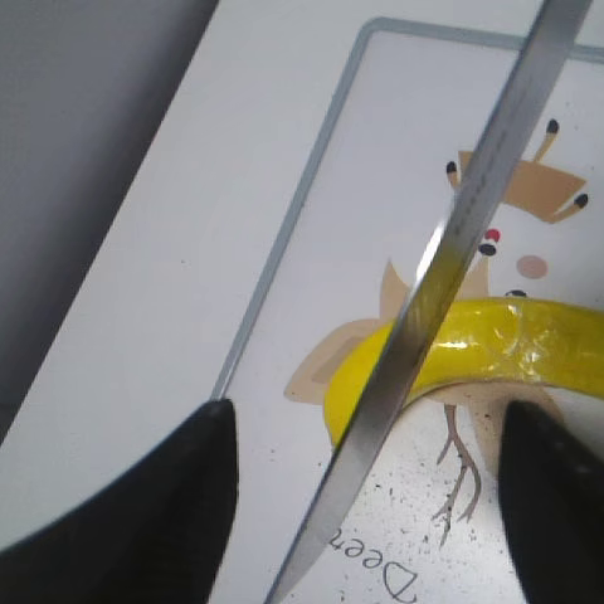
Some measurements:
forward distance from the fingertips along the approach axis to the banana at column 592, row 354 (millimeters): 111
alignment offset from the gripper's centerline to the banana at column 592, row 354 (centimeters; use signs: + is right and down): (8.7, 3.4)
